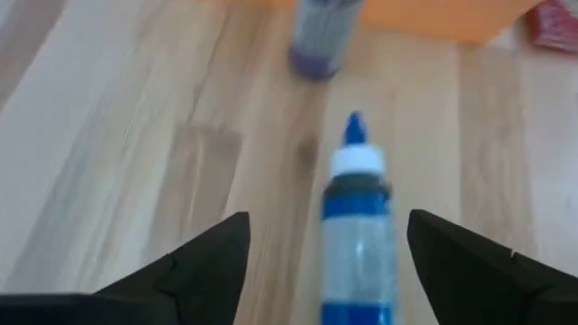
Point (101, 83) sits 200 mm from the camera.
As far as I can tell, point (434, 22) is 228 mm from the camera.
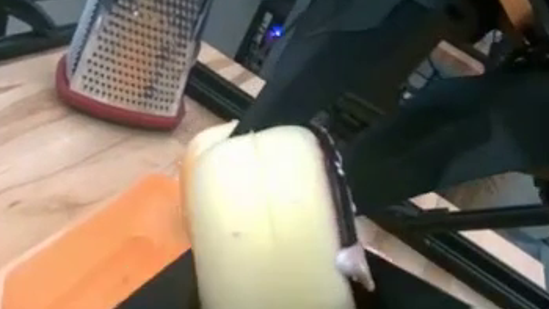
Point (311, 278) sits 80 mm from the camera.
As far as I can tell, point (72, 148) is 509 mm from the camera.
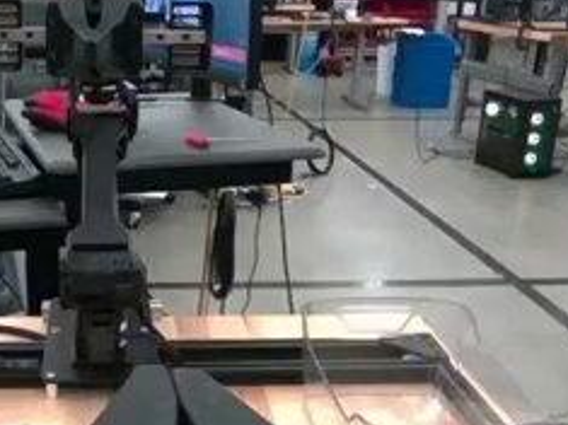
Point (373, 375) sits 893 mm from the camera.
As far as I can tell, point (429, 204) is 4745 mm from the camera.
